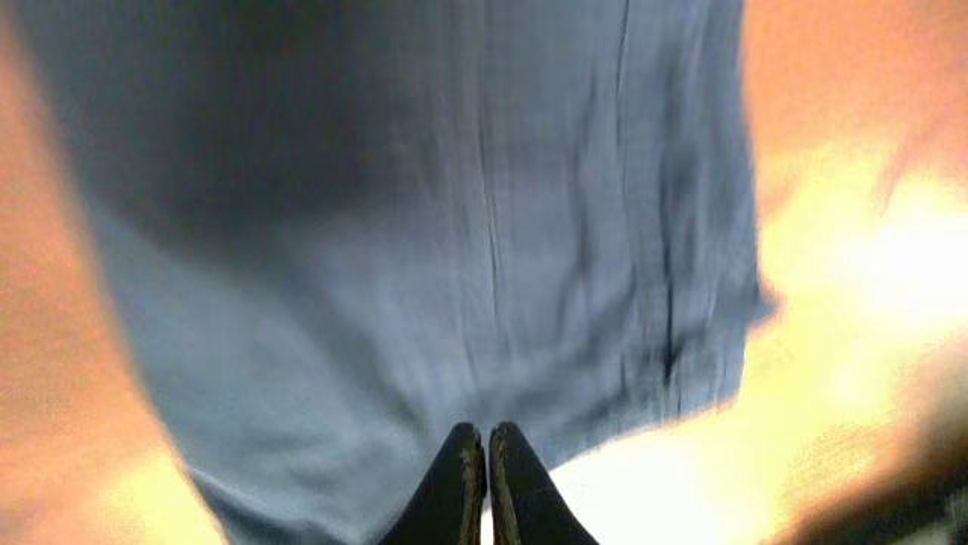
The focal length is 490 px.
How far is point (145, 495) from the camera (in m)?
0.20
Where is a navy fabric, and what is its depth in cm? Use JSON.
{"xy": [418, 189], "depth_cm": 19.2}
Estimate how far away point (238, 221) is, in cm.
17.9
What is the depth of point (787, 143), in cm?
23.1
